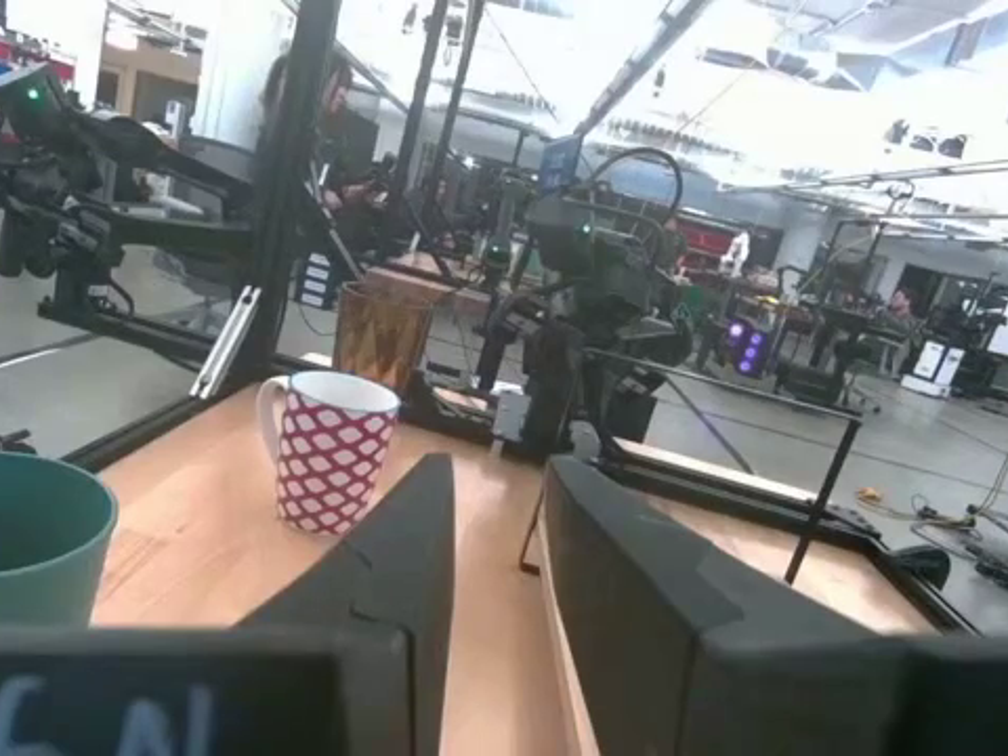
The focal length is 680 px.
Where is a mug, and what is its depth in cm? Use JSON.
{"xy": [326, 439], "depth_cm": 48.3}
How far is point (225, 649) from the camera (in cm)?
3.5
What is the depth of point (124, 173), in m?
0.750
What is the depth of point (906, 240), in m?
4.588
